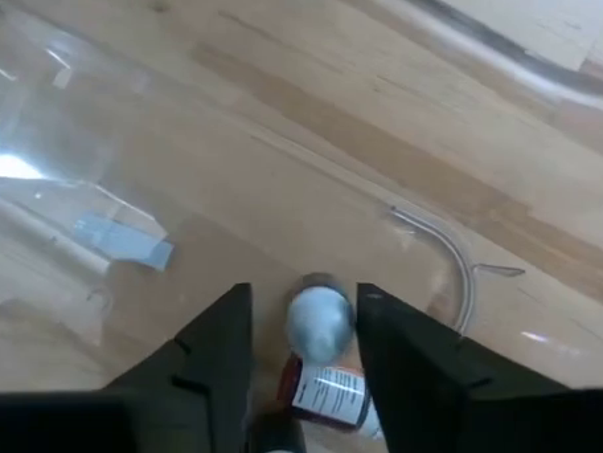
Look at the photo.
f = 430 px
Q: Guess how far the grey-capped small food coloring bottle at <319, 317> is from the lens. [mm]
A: 127
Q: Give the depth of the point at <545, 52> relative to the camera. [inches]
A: 6
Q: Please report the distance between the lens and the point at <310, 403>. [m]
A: 0.14
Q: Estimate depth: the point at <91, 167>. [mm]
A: 137
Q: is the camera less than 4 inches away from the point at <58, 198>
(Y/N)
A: N
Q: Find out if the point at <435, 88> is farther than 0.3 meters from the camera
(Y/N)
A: N
